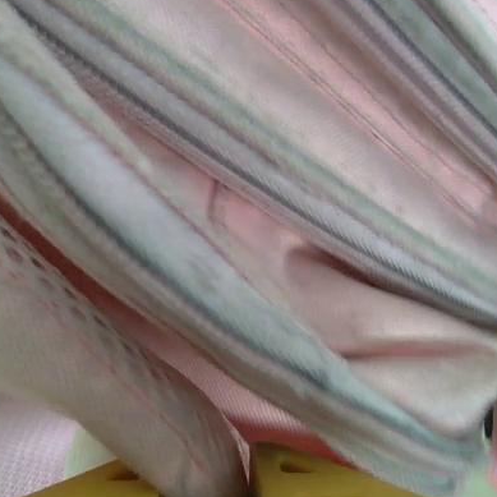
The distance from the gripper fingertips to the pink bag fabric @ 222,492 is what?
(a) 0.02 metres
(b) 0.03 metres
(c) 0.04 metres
a
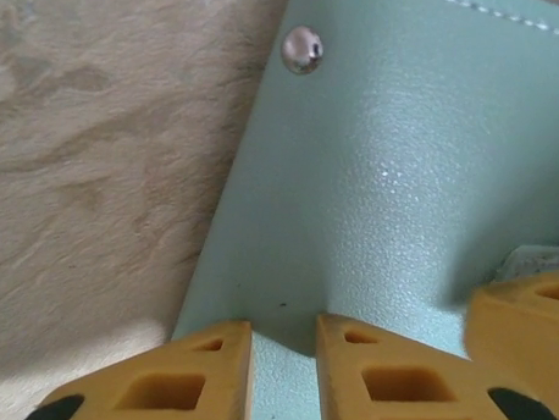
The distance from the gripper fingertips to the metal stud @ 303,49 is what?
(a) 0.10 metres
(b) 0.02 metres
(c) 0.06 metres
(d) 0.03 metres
c
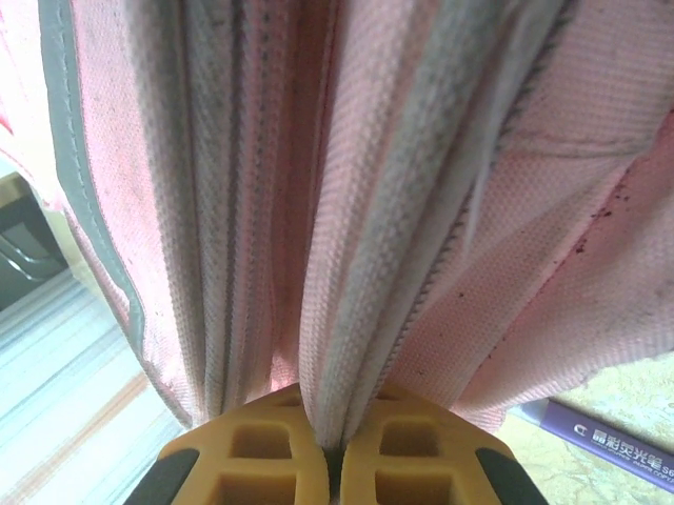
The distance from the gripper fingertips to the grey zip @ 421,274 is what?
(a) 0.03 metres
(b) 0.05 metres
b
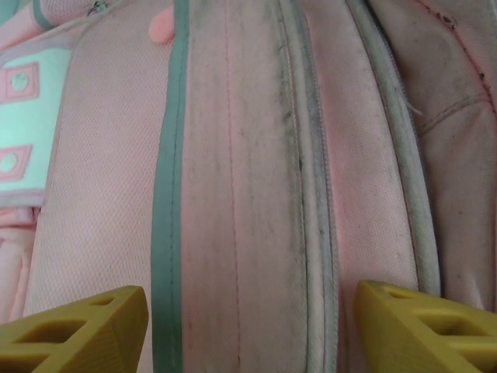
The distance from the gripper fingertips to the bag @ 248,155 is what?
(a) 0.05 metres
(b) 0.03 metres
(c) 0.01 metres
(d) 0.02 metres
a
